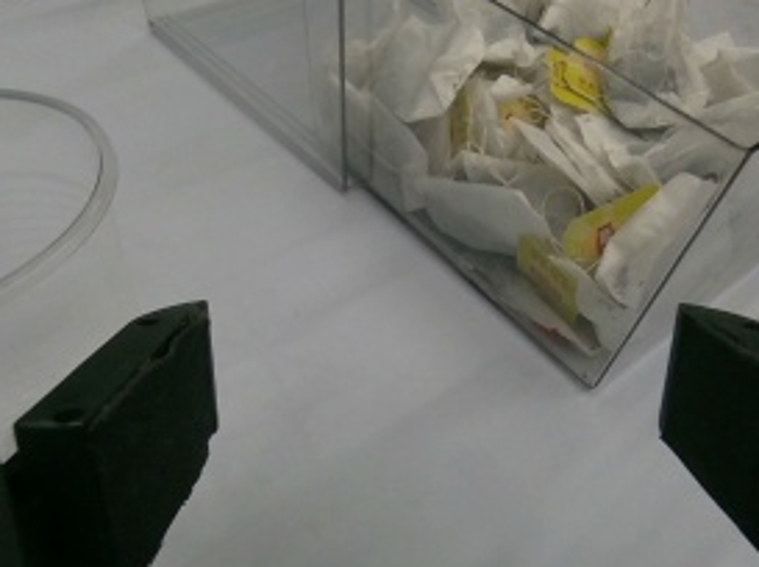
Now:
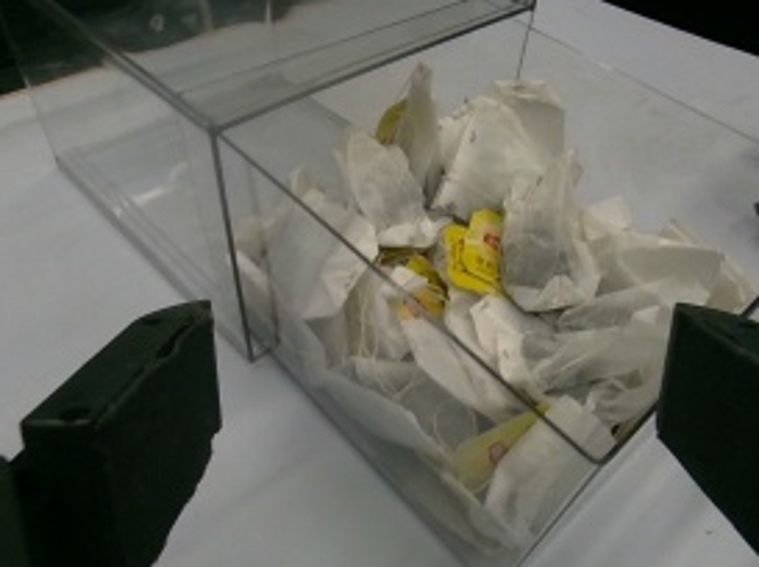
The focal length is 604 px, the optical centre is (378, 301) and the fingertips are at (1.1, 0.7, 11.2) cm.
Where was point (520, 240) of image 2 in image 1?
[628, 55]
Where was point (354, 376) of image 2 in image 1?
[460, 173]
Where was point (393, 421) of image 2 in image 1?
[499, 209]
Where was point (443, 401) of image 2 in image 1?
[551, 189]
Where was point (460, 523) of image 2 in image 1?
[557, 320]
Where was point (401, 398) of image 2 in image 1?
[510, 186]
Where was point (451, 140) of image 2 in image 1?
out of view
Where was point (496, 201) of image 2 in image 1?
[599, 30]
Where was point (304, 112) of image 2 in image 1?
out of view
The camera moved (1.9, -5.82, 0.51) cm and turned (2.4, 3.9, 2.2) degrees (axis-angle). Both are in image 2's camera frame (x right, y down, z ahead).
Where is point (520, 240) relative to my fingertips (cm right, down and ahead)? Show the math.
Same point in image 1: (628, 55)
Lens distortion: small
Corrected for the turn = (628, 55) rotated by (-2.4, -3.9, -2.2) degrees = (569, 81)
Disparity in y = 81 - 240 = -159 px
Pixels from centre = 81 - 301 = -220 px
Depth = (focal length * move down - pixels from centre * move ahead) / disparity = (604 * (-5.82) - (-220) * 0.51) / (-159) = (-3515.28 - (-112.2)) / (-159) = -3403.08 / (-159) = 21.4 cm
Right of the camera = (x - centre x) * depth / focal length = (520 - 378) * 21.4 / 604 = 5.0 cm
Down from the camera = (y - centre y) * depth / focal length = (240 - 301) * 21.4 / 604 = -2.2 cm
From the fingertips = (right, down, depth) - fingertips = (5.0, -2.2, 21.4) - (1.1, 0.7, 11.2) = (3.9, -2.9, 10.2) cm
Would the fingertips close on that exact spot? no
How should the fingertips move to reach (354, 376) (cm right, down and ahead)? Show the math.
Same point in image 1: (460, 173)
Lens distortion: small
Corrected for the turn = (460, 173) rotated by (-2.4, -3.9, -2.2) degrees = (414, 198)
Disparity in y = 198 - 376 = -178 px
Pixels from centre = 198 - 301 = -103 px
Depth = (focal length * move down - pixels from centre * move ahead) / disparity = (604 * (-5.82) - (-103) * 0.51) / (-178) = (-3515.28 - (-52.53)) / (-178) = -3462.75 / (-178) = 19.5 cm
Right of the camera = (x - centre x) * depth / focal length = (354 - 378) * 19.5 / 604 = -0.8 cm
Down from the camera = (y - centre y) * depth / focal length = (376 - 301) * 19.5 / 604 = 2.4 cm
From the fingertips = (right, down, depth) - fingertips = (-0.8, 2.4, 19.5) - (1.1, 0.7, 11.2) = (-1.9, 1.7, 8.3) cm
Would the fingertips close on that exact spot? no
